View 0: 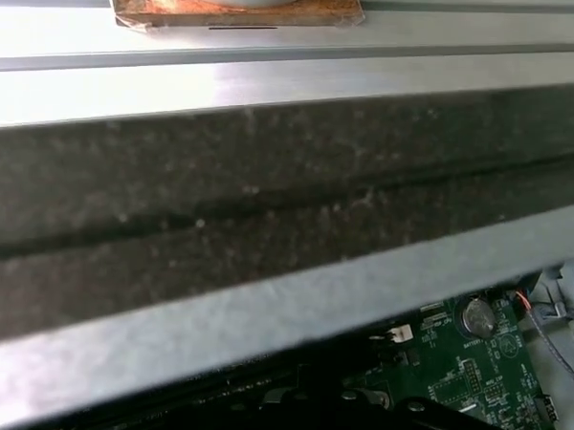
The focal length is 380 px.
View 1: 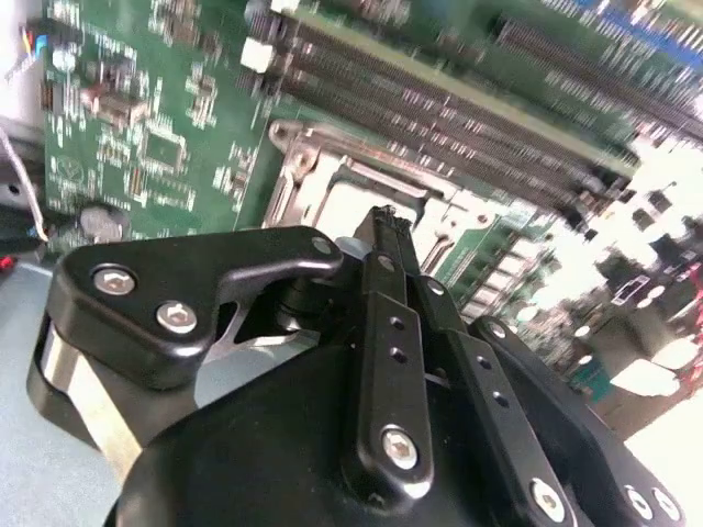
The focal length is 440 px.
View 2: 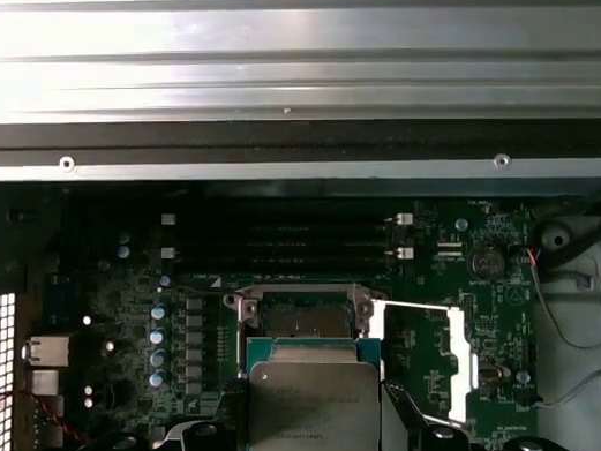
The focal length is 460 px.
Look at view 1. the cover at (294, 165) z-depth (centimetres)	18
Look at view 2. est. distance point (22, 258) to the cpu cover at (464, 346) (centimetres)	23
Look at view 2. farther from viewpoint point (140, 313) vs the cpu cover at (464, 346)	point (140, 313)
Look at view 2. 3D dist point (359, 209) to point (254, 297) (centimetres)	9
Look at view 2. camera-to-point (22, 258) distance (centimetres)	23
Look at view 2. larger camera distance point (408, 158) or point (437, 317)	point (437, 317)
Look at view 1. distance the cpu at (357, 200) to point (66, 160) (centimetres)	13
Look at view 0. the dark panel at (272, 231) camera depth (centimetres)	3
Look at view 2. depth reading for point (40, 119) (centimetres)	31
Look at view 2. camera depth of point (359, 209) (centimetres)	29
